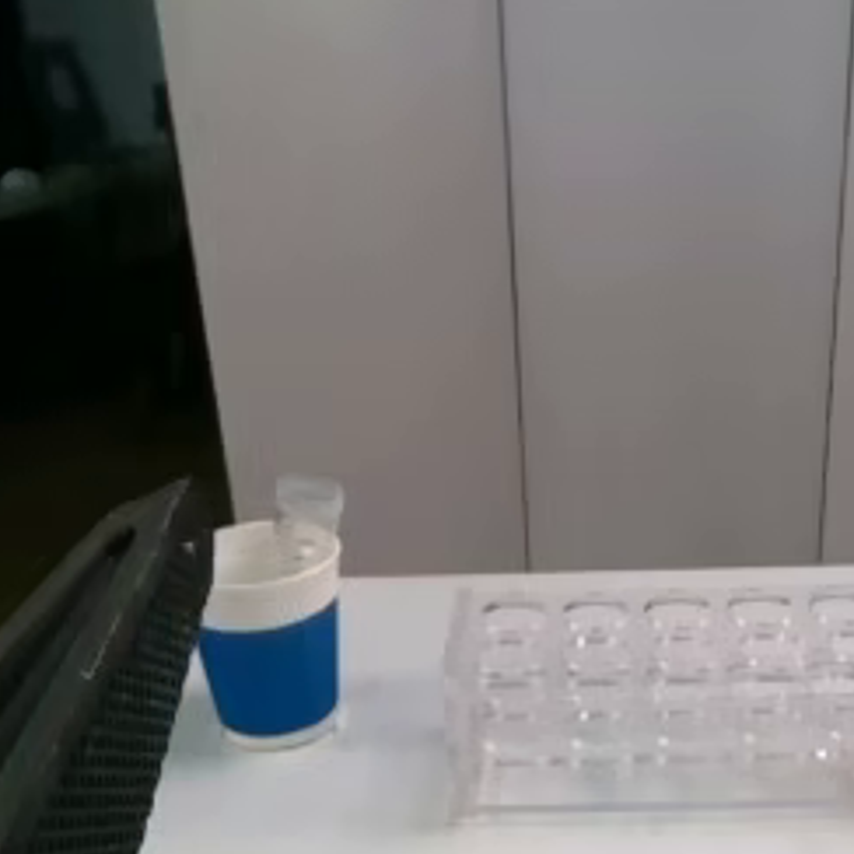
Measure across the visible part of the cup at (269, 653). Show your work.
True span ≈ 10.7 cm
Opposite edges: (269, 523), (269, 747)
Apparent span = 747 − 523 = 224 px
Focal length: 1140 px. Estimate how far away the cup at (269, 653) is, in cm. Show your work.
Distance from the camera = focal length × true span / apparent span = 1140 × 10.7 / 224 = 54.5 cm
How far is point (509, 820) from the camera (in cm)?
48.4
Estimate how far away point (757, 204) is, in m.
1.352
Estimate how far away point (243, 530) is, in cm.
55.0
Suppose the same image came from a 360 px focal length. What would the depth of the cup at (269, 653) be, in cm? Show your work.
Distance from the camera = focal length × true span / apparent span = 360 × 10.7 / 224 = 17.2 cm
